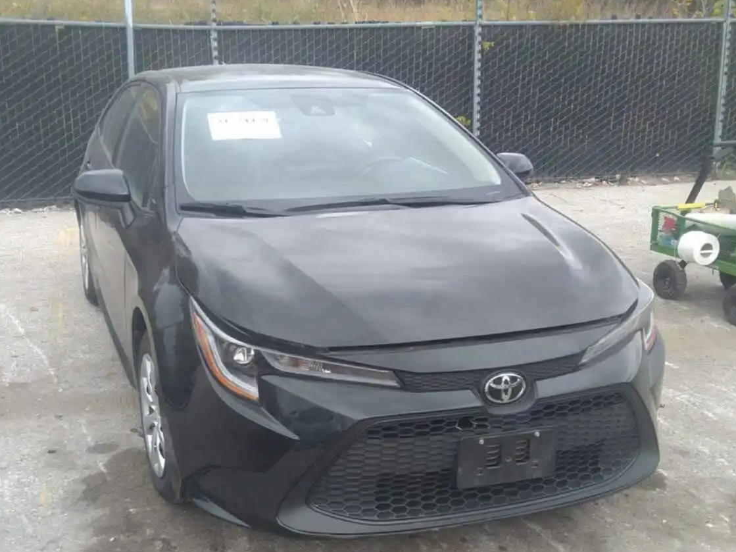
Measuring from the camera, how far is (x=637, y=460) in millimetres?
3329

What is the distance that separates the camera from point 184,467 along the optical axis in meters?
3.20

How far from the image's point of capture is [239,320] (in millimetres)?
3043

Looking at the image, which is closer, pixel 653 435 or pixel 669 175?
pixel 653 435

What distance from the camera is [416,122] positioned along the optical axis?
473cm

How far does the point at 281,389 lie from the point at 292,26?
7.64 meters

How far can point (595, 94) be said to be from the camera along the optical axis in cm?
1105

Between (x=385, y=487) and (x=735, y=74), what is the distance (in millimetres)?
10009

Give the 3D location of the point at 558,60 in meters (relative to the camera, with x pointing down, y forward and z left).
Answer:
(-2.37, 10.83, -2.10)

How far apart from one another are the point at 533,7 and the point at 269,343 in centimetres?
926

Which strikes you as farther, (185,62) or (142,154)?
(185,62)

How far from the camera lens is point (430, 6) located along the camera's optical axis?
12001 mm

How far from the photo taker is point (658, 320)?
6.14 metres

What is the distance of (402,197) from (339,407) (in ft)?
4.67

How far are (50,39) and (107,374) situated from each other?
5373 millimetres

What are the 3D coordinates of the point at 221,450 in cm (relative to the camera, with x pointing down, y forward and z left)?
(55, 303, 46)

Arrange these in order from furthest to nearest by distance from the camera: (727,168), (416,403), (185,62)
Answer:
(727,168)
(185,62)
(416,403)

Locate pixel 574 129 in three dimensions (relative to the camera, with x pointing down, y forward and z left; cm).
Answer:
(-165, 1106, -233)

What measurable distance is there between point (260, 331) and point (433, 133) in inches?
78.7

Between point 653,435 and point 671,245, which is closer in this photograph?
point 653,435

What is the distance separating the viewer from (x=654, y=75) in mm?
11205

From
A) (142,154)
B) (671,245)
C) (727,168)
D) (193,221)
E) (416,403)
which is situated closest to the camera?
(416,403)

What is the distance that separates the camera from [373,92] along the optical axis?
4875mm
